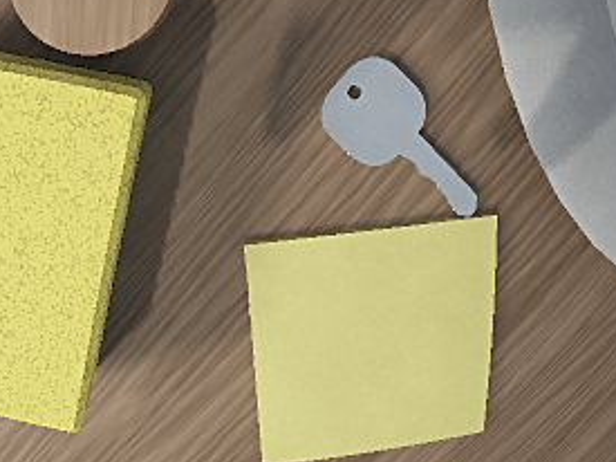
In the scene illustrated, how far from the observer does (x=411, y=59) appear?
185 mm

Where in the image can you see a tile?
(370,335)

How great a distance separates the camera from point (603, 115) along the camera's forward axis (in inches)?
7.43

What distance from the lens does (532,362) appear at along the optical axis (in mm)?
222

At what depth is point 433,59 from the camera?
7.31 inches

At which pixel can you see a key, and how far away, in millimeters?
(388, 126), 185 millimeters

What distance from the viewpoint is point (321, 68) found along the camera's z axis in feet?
0.593

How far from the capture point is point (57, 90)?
5.39 inches

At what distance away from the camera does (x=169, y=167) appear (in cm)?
18.1

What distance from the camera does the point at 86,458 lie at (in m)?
0.203

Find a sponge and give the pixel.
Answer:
(3, 227)
